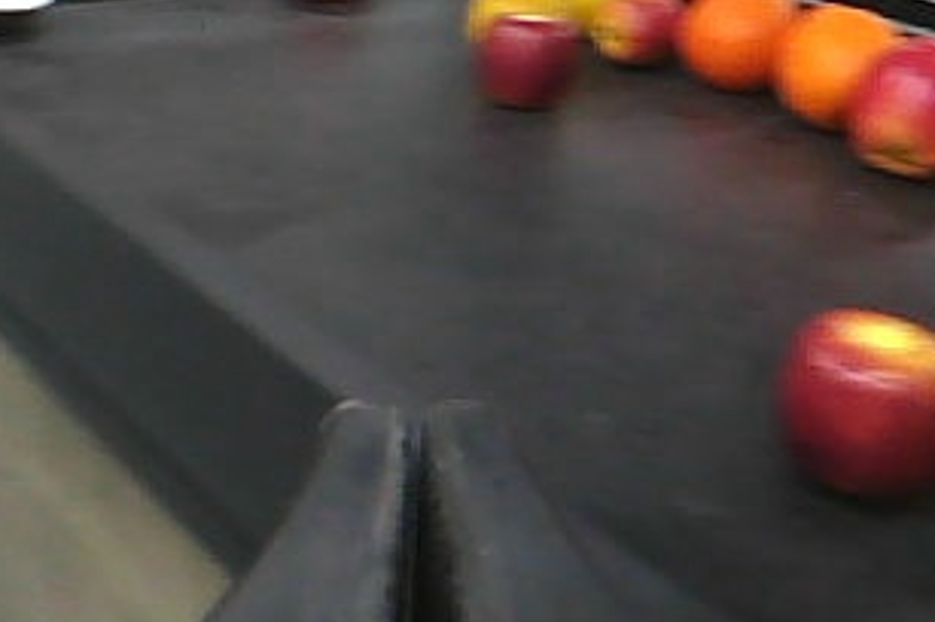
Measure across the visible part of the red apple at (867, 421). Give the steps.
Real span ≈ 8.1 cm
Edges: (849, 495), (894, 317)
Apparent span = √((894 − 849)² + (495 − 317)²) = 184 px
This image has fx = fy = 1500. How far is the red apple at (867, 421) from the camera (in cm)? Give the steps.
Depth = focal length × real span ÷ apparent span = 1500 × 8.1 ÷ 184 = 66.0 cm
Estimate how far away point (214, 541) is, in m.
0.767
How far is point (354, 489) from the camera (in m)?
0.108
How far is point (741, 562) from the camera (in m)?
0.600
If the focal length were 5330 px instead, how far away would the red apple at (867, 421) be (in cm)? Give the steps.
Depth = focal length × real span ÷ apparent span = 5330 × 8.1 ÷ 184 = 234.6 cm
